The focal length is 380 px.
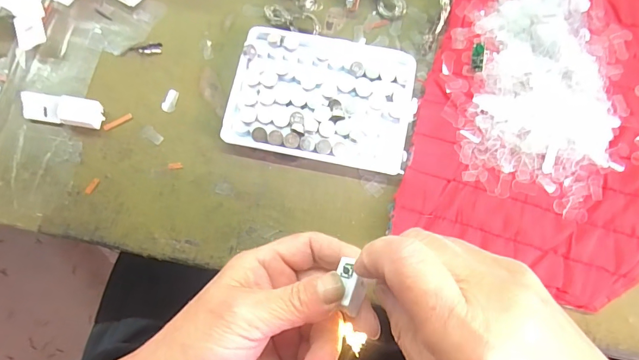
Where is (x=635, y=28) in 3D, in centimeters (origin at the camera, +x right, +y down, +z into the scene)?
(25.0, -12.0, 30.1)

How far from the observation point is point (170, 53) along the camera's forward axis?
30.0 cm

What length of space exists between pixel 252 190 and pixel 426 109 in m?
0.14

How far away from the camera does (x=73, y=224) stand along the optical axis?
0.27 meters

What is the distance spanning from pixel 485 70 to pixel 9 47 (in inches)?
14.55

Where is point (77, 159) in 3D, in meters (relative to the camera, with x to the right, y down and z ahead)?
(-0.177, -0.015, 0.279)

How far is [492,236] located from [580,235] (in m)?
0.06

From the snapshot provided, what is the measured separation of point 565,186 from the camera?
0.27 m

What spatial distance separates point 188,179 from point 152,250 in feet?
0.18

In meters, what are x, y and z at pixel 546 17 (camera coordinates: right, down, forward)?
(0.176, -0.126, 0.293)

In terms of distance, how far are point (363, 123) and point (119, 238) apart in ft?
0.62

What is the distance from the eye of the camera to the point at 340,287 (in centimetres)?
19.0

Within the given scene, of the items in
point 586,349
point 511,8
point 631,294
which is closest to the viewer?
point 586,349

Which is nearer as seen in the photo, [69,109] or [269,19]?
[69,109]

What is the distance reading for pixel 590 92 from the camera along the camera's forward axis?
0.917 feet

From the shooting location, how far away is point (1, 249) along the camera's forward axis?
102.9 centimetres

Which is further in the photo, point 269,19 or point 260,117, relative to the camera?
point 269,19

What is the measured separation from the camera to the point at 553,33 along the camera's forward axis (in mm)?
288

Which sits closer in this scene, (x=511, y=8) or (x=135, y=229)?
(x=135, y=229)

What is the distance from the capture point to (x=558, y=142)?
0.28 meters

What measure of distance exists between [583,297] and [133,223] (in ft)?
1.02

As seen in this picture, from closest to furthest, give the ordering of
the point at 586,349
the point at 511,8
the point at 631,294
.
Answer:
1. the point at 586,349
2. the point at 631,294
3. the point at 511,8

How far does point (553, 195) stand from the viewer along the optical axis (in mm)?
270
